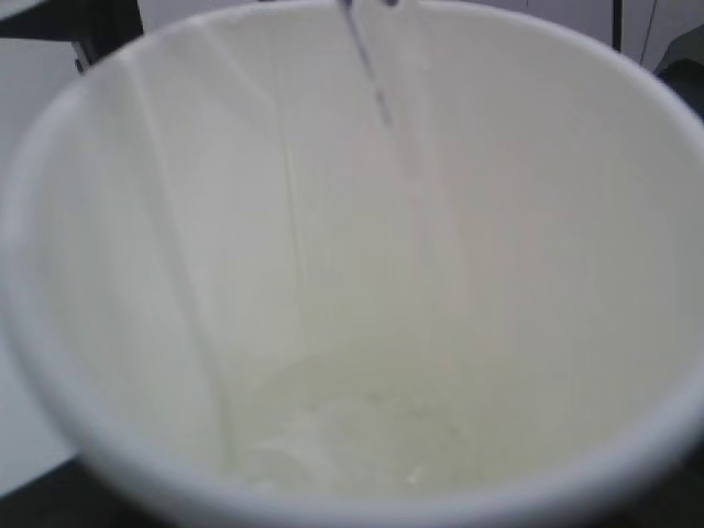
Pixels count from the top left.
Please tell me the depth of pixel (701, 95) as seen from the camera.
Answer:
350 millimetres.
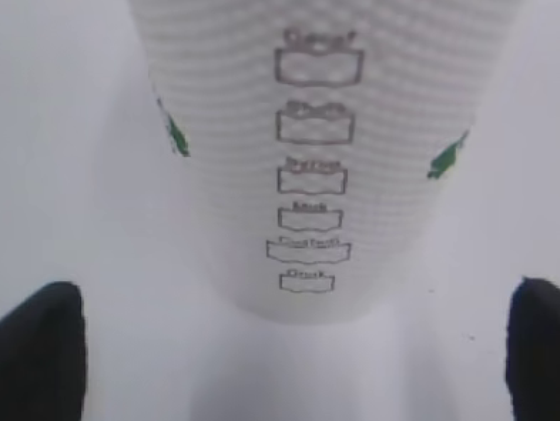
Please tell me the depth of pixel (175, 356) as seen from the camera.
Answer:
169 millimetres.
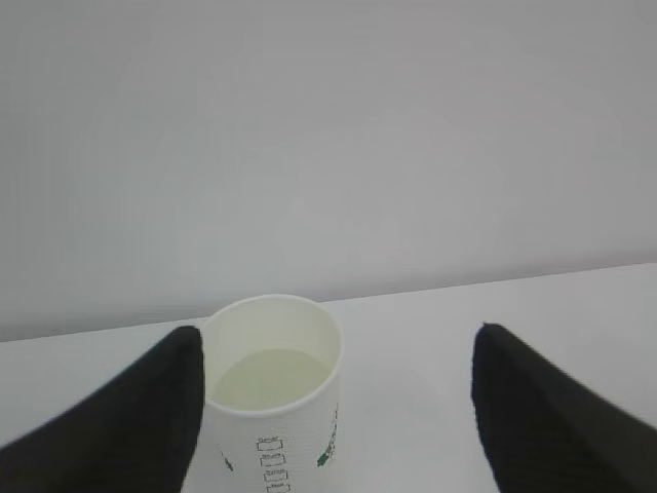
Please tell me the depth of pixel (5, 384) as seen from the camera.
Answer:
416 millimetres.
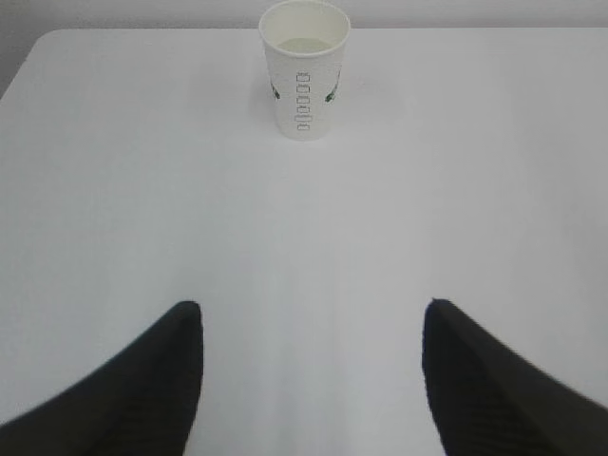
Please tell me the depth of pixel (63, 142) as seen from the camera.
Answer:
500 millimetres.
